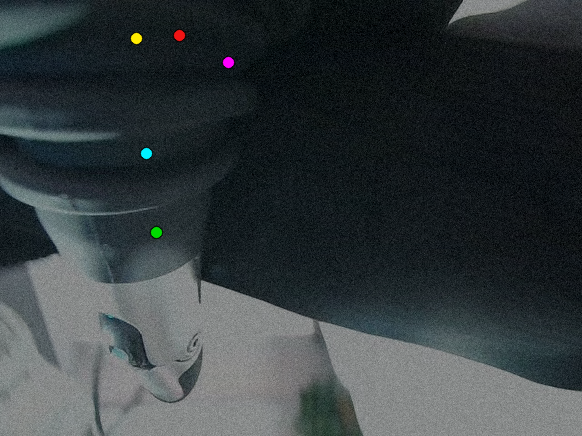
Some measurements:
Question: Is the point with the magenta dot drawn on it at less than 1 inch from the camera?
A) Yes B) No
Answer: B)

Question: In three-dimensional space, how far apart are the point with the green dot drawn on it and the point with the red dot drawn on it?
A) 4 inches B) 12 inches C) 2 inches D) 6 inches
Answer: C)

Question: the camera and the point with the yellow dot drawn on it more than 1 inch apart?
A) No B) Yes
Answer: B)

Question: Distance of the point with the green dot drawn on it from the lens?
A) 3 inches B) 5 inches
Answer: A)

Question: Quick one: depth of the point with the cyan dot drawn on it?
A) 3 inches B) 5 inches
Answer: A)

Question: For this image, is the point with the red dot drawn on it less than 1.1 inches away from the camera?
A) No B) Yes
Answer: A)

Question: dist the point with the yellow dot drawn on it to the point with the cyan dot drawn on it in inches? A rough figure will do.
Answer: 1 inch

